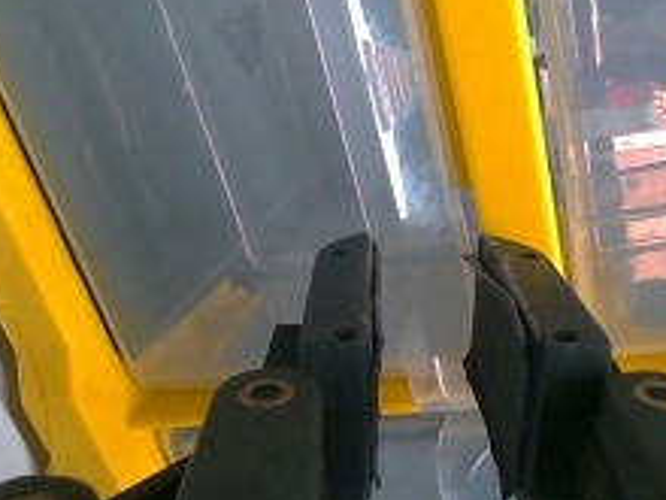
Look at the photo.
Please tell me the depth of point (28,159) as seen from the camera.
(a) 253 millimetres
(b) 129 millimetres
b
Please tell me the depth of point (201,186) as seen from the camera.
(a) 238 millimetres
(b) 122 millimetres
b
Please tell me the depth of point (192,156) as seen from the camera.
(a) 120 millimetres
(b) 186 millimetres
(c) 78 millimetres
a
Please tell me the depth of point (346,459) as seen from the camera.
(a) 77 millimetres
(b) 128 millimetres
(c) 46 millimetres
a
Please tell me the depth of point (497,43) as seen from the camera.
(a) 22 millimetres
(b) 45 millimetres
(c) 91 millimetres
c
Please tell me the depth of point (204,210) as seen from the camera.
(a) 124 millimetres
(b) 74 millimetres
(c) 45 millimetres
a
